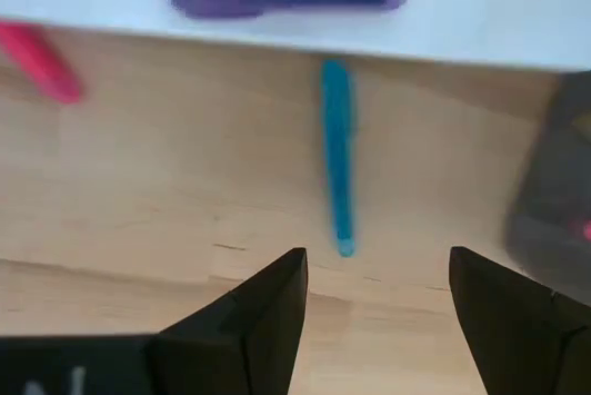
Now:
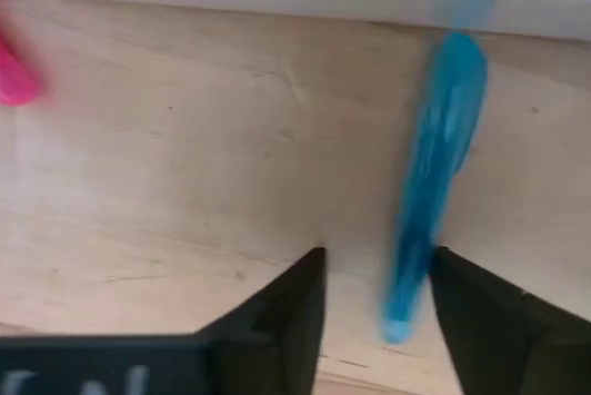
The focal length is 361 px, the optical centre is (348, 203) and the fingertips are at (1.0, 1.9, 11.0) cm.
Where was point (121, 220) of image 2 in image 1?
[128, 183]
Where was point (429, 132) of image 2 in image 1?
[329, 117]
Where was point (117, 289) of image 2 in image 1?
[126, 232]
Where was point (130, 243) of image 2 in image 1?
[135, 198]
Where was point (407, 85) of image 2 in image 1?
[309, 87]
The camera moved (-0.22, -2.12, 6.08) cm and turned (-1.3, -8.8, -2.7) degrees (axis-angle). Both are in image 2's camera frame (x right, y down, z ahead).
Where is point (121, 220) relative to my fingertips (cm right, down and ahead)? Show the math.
In image 1: (128, 183)
Lens distortion: small
Without the rotation = (128, 183) rotated by (1.3, 8.8, 2.7) degrees = (199, 168)
Shift in x = 199 - 121 = 78 px
Pixels from centre = 199 - 348 = -149 px
Depth = (focal length * move right - pixels from centre * move ahead) / shift = (361 * (-0.22) - (-149) * 6.08) / 78 = (-79.42 - (-905.92)) / 78 = 826.5 / 78 = 10.6 cm
Right of the camera = (x - centre x) * depth / focal length = (121 - 348) * 10.6 / 361 = -6.7 cm
Down from the camera = (y - centre y) * depth / focal length = (220 - 203) * 10.6 / 361 = 0.5 cm
Offset = (right, down, depth) - fingertips = (-6.7, 0.5, 10.6) - (1.0, 1.9, 11.0) = (-7.7, -1.4, -0.4) cm
Between the fingers? no
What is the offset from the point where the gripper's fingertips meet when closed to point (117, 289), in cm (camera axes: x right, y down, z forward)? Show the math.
In image 1: (126, 232)
Lens distortion: small
Without the rotation = (126, 232) rotated by (1.3, 8.8, 2.7) degrees = (196, 213)
Shift in x = 196 - 117 = 79 px
Pixels from centre = 196 - 348 = -152 px
Depth = (focal length * move right - pixels from centre * move ahead) / shift = (361 * (-0.22) - (-152) * 6.08) / 79 = (-79.42 - (-924.16)) / 79 = 844.74 / 79 = 10.7 cm
Right of the camera = (x - centre x) * depth / focal length = (117 - 348) * 10.7 / 361 = -6.8 cm
Down from the camera = (y - centre y) * depth / focal length = (289 - 203) * 10.7 / 361 = 2.5 cm
Offset = (right, down, depth) - fingertips = (-6.8, 2.5, 10.7) - (1.0, 1.9, 11.0) = (-7.8, 0.6, -0.3) cm
Between the fingers? no
